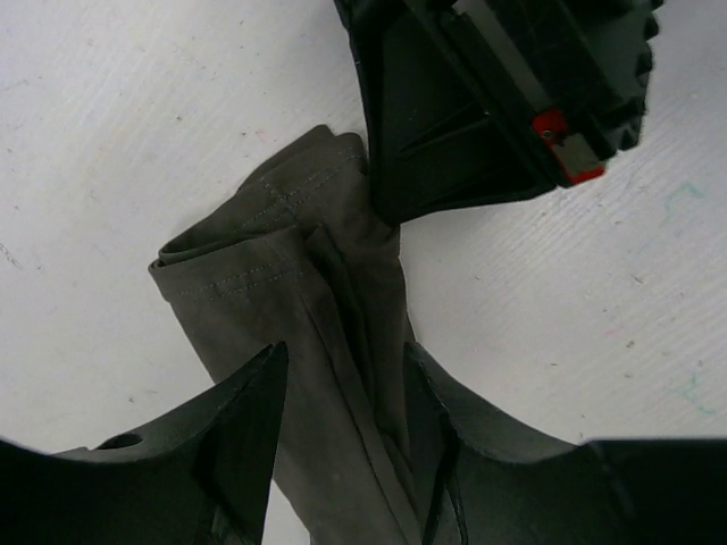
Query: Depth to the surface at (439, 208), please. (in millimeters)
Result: 147 mm
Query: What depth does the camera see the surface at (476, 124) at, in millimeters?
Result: 111 mm
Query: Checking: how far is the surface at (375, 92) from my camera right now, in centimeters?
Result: 12.5 cm
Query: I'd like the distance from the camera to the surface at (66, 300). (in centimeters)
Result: 21.2 cm
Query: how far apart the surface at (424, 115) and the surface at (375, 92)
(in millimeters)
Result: 15 mm
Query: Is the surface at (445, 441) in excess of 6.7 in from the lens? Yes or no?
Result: No
